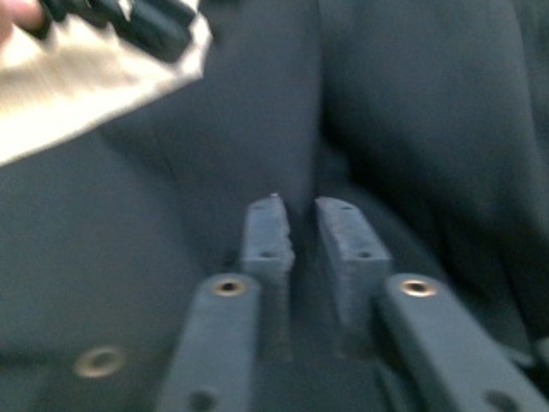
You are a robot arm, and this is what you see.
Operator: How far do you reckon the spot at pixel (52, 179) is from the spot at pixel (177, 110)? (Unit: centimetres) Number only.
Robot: 8
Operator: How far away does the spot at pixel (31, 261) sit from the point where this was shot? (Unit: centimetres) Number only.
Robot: 16
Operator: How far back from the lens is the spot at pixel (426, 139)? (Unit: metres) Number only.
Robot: 0.16
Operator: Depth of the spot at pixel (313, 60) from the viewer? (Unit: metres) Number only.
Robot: 0.16
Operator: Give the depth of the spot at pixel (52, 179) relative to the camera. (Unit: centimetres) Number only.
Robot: 18
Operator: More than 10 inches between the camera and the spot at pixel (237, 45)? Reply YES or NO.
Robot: NO
